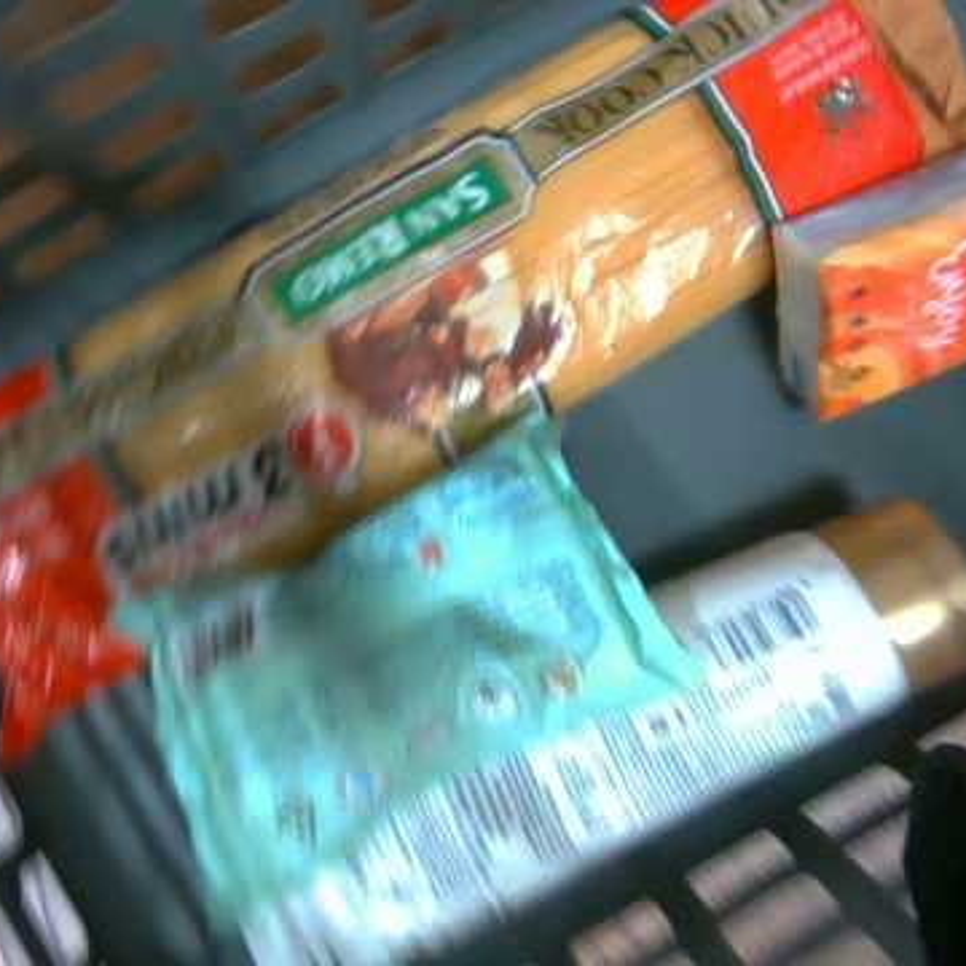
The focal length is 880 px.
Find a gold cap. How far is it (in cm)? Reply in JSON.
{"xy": [905, 562], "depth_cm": 21.6}
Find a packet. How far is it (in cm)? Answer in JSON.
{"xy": [363, 672], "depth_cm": 20.8}
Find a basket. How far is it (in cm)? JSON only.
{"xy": [17, 148], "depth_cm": 18.3}
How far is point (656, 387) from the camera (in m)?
0.255
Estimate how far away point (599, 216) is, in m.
0.226
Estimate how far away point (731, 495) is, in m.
0.256
